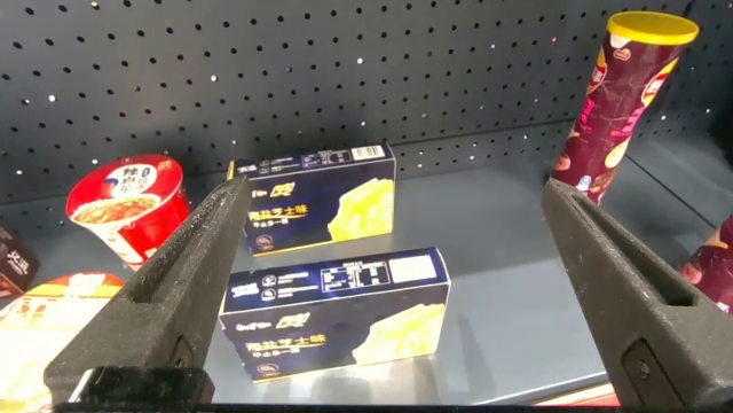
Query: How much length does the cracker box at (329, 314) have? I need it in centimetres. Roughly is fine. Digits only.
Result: 15
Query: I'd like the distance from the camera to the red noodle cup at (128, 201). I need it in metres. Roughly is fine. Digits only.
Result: 0.32
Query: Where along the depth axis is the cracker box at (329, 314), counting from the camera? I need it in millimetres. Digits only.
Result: 260
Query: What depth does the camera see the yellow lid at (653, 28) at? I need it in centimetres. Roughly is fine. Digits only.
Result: 33
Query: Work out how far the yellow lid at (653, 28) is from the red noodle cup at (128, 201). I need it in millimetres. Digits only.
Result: 483
